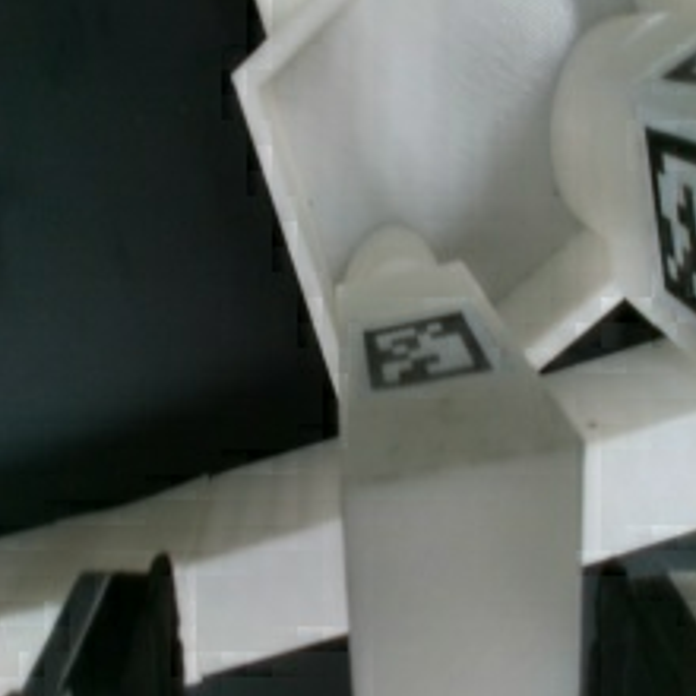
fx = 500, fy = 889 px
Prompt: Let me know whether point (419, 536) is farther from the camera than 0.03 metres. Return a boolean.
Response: true

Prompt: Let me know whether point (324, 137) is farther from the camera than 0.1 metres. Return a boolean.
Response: true

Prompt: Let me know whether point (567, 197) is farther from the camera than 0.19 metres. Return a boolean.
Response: false

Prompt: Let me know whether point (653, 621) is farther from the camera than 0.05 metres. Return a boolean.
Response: true

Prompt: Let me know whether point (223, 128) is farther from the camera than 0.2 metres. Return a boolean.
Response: false

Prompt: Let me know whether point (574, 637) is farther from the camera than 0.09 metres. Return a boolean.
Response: false

